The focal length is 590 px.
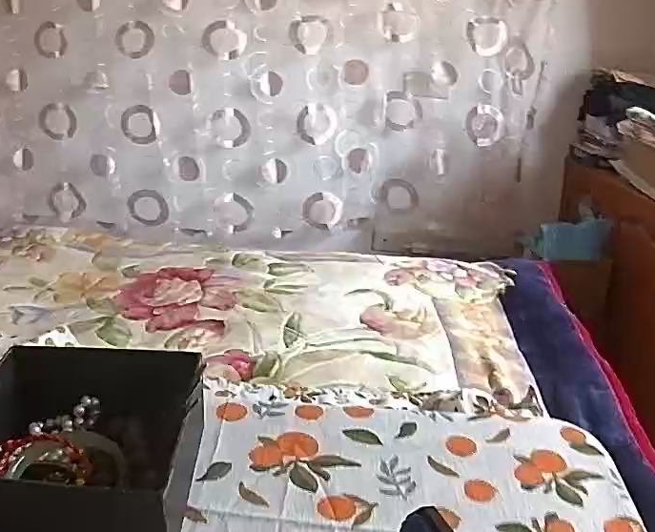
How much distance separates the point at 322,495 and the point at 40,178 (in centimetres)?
213.5

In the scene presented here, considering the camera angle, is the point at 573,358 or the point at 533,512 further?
the point at 573,358

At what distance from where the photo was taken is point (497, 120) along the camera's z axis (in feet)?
6.827

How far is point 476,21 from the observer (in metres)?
1.961

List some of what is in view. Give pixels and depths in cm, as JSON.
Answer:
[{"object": "box", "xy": [67, 508], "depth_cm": 22.9}]

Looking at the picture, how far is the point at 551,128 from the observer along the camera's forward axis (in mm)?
2112

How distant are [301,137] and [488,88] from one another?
72.2 centimetres

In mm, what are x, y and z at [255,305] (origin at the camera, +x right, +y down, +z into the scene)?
(-147, 80, 1185)

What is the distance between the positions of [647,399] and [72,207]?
2.117 metres

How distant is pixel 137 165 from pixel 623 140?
69.38 inches

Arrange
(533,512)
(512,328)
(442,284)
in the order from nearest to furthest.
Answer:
(533,512) < (512,328) < (442,284)

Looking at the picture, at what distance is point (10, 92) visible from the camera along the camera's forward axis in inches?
77.17

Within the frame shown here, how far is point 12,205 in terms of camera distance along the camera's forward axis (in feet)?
6.919

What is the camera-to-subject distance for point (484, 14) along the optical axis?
6.406 ft

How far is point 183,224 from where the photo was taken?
218.9 centimetres

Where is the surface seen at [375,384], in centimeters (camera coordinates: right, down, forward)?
(8.1, 18.9, 94.7)

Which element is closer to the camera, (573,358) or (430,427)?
(430,427)

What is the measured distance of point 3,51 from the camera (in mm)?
1898
